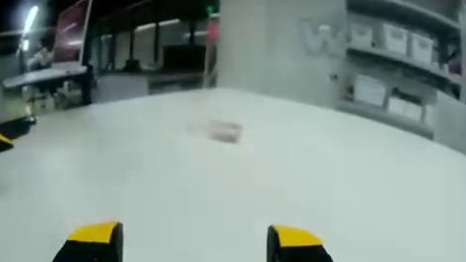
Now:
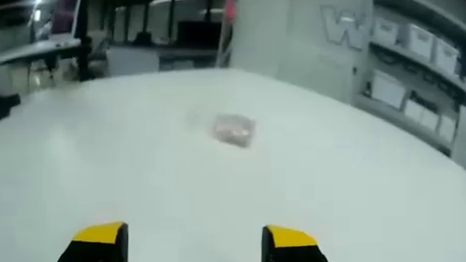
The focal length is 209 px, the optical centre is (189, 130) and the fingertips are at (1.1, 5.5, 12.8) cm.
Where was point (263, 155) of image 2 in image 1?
[253, 156]
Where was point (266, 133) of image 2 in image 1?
[252, 135]
